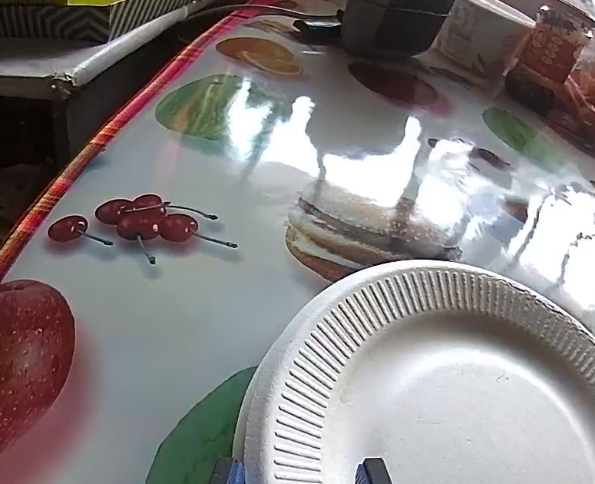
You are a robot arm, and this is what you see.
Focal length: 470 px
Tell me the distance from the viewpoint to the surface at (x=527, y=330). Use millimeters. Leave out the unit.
183
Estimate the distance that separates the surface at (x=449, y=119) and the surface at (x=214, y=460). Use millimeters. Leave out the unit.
328
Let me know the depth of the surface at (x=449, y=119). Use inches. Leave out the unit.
15
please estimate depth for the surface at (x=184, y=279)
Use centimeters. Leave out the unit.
19
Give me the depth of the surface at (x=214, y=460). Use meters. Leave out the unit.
0.14
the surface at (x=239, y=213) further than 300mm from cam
No.
